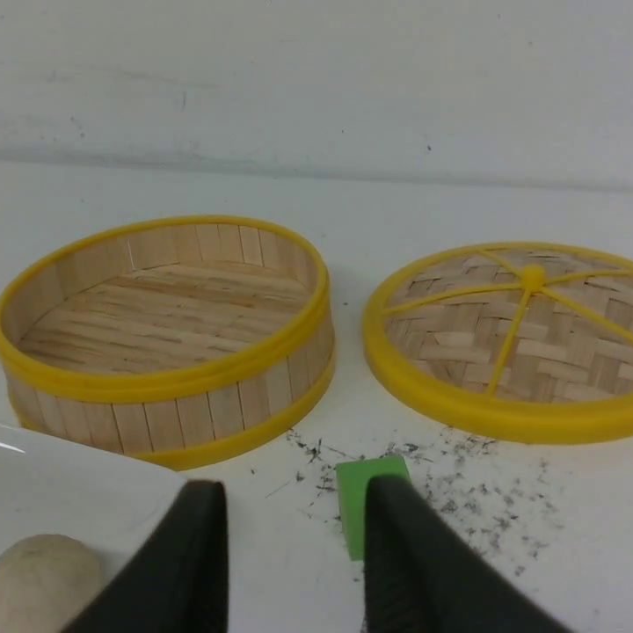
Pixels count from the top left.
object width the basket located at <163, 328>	20 cm
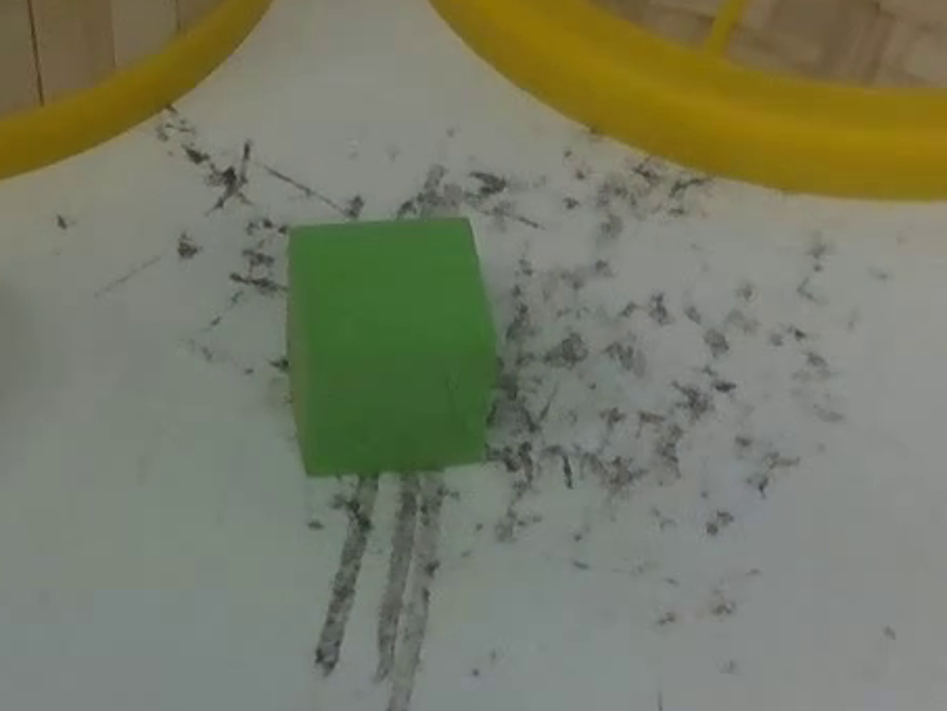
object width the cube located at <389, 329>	4 cm
